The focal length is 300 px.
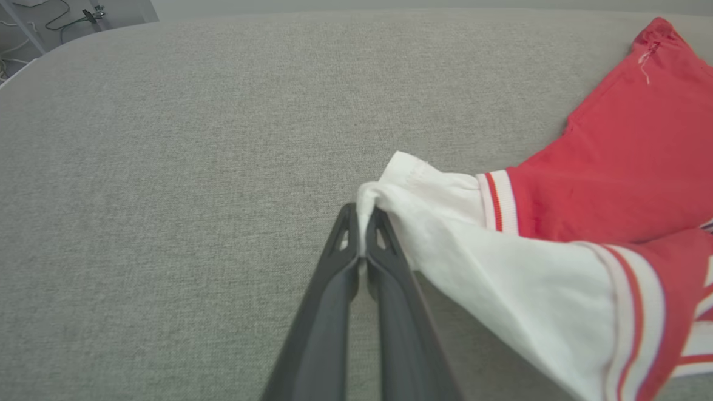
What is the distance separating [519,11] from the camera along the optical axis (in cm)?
34.4

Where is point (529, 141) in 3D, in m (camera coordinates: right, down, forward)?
(0.114, -0.039, 0.195)

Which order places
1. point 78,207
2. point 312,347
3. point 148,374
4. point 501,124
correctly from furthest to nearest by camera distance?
point 501,124 → point 78,207 → point 148,374 → point 312,347

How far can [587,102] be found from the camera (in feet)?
0.705

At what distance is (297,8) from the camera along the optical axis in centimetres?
52.8

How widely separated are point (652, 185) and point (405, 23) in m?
0.251

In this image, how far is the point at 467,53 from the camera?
258 mm

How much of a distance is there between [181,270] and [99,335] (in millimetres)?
44

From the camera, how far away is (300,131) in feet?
0.646

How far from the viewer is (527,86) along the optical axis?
0.754ft

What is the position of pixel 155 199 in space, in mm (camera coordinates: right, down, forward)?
(-116, 0, 168)

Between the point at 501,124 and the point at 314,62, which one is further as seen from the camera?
the point at 314,62

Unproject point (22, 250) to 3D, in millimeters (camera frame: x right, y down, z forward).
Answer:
(-183, 28, 150)

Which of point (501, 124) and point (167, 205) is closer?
point (167, 205)

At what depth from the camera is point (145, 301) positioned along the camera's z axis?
0.452 ft

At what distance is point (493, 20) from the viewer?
314 millimetres

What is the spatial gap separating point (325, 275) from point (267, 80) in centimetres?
20.3

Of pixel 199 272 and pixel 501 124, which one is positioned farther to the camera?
pixel 501 124

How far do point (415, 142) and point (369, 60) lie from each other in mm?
102

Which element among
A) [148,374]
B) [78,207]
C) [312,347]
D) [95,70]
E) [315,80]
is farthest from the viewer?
[95,70]

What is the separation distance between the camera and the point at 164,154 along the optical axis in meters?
0.186

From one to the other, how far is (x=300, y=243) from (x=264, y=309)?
0.036m

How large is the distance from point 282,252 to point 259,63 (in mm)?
178
